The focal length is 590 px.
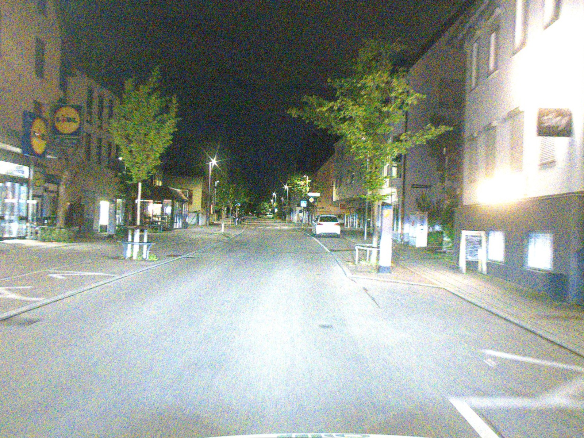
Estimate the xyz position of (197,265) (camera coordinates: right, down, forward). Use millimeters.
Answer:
(-2915, 1369, 18157)

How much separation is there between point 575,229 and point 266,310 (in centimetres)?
603

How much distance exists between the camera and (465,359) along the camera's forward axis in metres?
6.57

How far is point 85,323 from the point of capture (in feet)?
27.7

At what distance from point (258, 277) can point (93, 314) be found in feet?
20.7

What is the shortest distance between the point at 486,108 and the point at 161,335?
1311cm

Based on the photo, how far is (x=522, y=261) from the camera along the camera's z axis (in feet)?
45.5

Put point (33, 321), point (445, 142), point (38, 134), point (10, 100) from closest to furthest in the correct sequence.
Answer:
point (33, 321)
point (38, 134)
point (10, 100)
point (445, 142)

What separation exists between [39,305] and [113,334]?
2.52 metres

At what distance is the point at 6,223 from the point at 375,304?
53.5 ft

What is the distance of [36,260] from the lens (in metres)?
16.6

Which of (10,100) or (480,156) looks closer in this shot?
(480,156)

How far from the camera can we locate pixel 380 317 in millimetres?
9318

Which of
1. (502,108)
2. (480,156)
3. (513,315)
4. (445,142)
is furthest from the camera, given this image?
(445,142)

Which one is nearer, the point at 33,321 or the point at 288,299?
the point at 33,321

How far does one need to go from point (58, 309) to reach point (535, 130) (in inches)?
424

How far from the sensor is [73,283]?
12.6 meters

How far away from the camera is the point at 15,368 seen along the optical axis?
596 centimetres

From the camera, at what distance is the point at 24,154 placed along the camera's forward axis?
20.7 m

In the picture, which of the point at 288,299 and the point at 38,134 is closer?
the point at 288,299

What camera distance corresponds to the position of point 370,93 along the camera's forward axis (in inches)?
690

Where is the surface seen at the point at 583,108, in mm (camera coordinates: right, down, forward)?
(5548, -2009, 11190)

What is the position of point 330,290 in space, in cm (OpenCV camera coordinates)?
(82, 146, 1259)
